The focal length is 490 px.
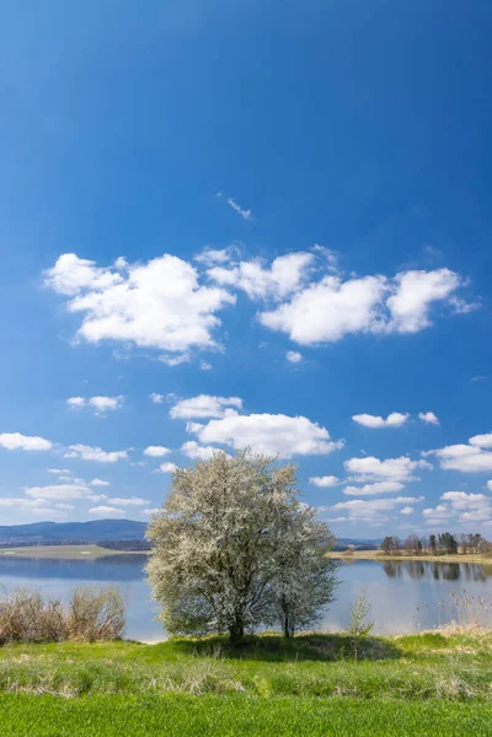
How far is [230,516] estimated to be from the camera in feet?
70.2

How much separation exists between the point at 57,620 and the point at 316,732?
21847mm

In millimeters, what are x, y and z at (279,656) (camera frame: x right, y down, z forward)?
(1329, 11330, 19266)

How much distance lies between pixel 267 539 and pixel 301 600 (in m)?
3.02

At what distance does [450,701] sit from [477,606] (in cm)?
2168

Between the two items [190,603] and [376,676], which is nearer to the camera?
[376,676]

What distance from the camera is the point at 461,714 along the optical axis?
884 cm

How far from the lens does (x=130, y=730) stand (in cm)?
772

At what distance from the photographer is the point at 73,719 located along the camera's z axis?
26.8ft

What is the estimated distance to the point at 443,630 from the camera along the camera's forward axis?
25.8 metres

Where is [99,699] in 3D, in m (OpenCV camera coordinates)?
(-2.86, 6.45, 9.55)

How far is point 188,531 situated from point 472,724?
15126 millimetres

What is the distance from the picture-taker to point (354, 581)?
227 ft

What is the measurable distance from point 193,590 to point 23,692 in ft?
38.7

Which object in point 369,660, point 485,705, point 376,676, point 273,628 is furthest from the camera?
point 273,628

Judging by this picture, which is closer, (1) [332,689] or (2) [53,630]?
(1) [332,689]

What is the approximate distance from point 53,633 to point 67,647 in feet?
15.2

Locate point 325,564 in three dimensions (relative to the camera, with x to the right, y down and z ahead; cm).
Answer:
(386, 955, 2388)

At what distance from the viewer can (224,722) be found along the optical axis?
26.5ft

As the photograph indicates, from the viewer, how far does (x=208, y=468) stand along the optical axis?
22.9 m

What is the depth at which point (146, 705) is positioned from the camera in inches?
360

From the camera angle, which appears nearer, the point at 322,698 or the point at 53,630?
the point at 322,698

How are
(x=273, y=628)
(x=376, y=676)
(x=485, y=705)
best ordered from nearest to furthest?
(x=485, y=705) < (x=376, y=676) < (x=273, y=628)
